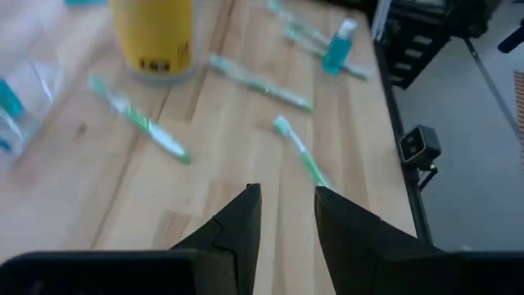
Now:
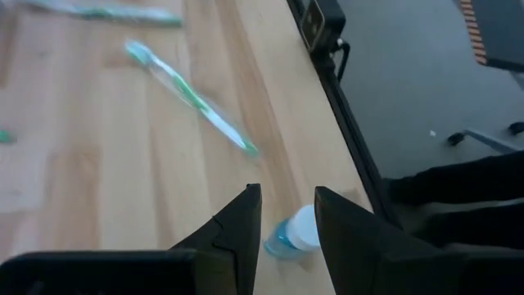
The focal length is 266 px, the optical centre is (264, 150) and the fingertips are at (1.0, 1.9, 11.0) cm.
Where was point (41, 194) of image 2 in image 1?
[202, 209]
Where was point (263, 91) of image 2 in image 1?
[362, 181]
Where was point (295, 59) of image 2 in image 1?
[390, 164]
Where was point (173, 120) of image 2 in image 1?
[297, 183]
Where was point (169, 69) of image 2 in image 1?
[300, 143]
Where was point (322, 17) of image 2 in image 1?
[424, 144]
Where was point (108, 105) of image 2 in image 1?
[254, 157]
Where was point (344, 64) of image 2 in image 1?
[428, 180]
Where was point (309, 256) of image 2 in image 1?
out of view
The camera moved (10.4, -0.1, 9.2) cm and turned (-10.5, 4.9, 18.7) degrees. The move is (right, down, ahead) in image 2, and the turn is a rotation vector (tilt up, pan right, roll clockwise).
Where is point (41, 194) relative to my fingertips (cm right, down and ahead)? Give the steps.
Match in image 1: (202, 209)
Lens distortion: small
Corrected for the turn = (202, 209) rotated by (10.5, -4.9, -18.7) degrees = (194, 181)
Parallax in x = 194 - 41 = 153 px
Pixels from centre = 194 - 264 = -70 px
Depth = (focal length · move right - pixels from centre · move ahead) / parallax = (266 · 10.4 - (-70) · 9.2) / 153 = (2766.4 - (-644)) / 153 = 3410.4 / 153 = 22.3 cm
Right of the camera ≈ -19.0 cm
Down from the camera ≈ 3.8 cm
From the fingertips = (right, down, depth) - fingertips = (-19.0, 3.8, 22.3) - (1.0, 1.9, 11.0) = (-20.0, 1.9, 11.3) cm
Would closing now pinch that exact spot? no
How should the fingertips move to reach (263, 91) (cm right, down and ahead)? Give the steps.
Match in image 1: (362, 181)
Lens distortion: small
Corrected for the turn = (362, 181) rotated by (10.5, -4.9, -18.7) degrees = (335, 104)
Parallax in x = 335 - 263 = 72 px
Pixels from centre = 335 - 264 = 71 px
Depth = (focal length · move right - pixels from centre · move ahead) / parallax = (266 · 10.4 - 71 · 9.2) / 72 = (2766.4 - 653.2) / 72 = 2113.2 / 72 = 29.3 cm
Right of the camera = (x - centre x) · depth / focal length = (263 - 264) · 29.3 / 266 = -0.1 cm
Down from the camera = (y - centre y) · depth / focal length = (91 - 150) · 29.3 / 266 = -6.5 cm
From the fingertips = (right, down, depth) - fingertips = (-0.1, -6.5, 29.3) - (1.0, 1.9, 11.0) = (-1.1, -8.4, 18.3) cm
Would closing now pinch that exact spot? no
